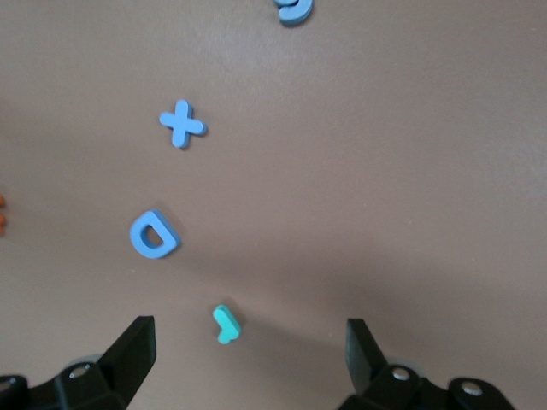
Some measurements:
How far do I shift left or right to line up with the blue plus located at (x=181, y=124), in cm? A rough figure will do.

Just about 5 cm left.

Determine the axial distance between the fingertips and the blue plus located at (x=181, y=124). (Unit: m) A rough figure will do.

About 0.07 m.

